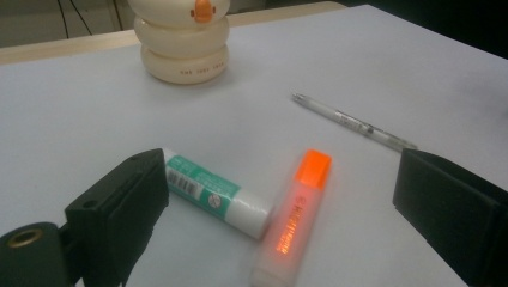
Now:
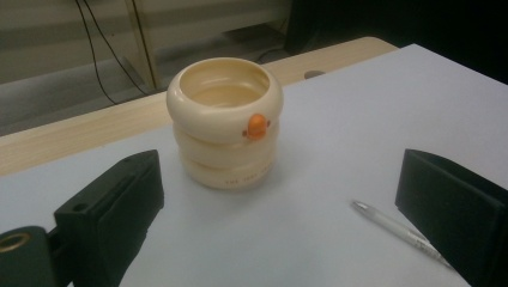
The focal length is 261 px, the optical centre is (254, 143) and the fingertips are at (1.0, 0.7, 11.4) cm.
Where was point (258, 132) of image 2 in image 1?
[204, 13]
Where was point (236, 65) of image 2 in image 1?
out of view
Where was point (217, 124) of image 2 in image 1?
[168, 4]
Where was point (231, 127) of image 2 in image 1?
[181, 6]
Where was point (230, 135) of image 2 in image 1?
[180, 14]
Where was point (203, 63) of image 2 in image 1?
out of view
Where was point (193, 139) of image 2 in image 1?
[147, 24]
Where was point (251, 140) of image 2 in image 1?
[199, 25]
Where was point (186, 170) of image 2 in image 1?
[146, 69]
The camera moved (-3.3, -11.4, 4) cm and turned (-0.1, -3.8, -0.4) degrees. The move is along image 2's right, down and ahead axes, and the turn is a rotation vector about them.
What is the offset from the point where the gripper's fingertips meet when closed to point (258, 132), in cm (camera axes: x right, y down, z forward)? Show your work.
Same point in image 1: (204, 13)
Lens distortion: small
Corrected for the turn = (204, 13) rotated by (0.1, 3.8, 0.4) degrees = (223, 13)
Parallax in y = 13 − 132 = -119 px
Pixels from centre = 13 − 143 = -130 px
Depth = (focal length × move down − pixels from centre × move ahead) / parallax = (261 × (-11.4) − (-130) × 4) / (-119) = (-2975.4 − (-520)) / (-119) = -2455.4 / (-119) = 20.6 cm
Right of the camera = (x − centre x) × depth / focal length = (258 − 254) × 20.6 / 261 = 0.3 cm
Down from the camera = (y − centre y) × depth / focal length = (132 − 143) × 20.6 / 261 = -0.9 cm
Offset = (right, down, depth) − fingertips = (0.3, -0.9, 20.6) − (1.0, 0.7, 11.4) = (-0.7, -1.6, 9.2) cm
Between the fingers? no
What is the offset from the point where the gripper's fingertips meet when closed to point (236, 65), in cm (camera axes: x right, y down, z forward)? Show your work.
Same point in image 1: out of view, so can't triangulate
Depth by eye ≈ 25.4 cm
Right of the camera = (x − centre x) × depth / focal length = (236 − 254) × 25.4 / 261 = -1.8 cm
Down from the camera = (y − centre y) × depth / focal length = (65 − 143) × 25.4 / 261 = -7.6 cm
Offset = (right, down, depth) − fingertips = (-1.8, -7.6, 25.4) − (1.0, 0.7, 11.4) = (-2.8, -8.3, 14.0) cm
Between the fingers? no
